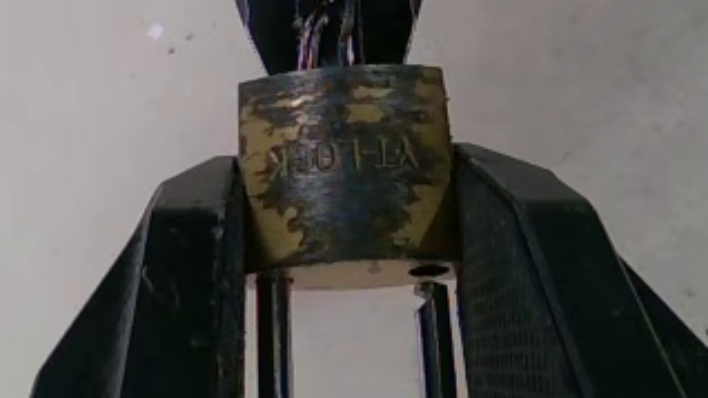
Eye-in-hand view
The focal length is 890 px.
grip width for the brass padlock seen at (346, 152):
21 mm
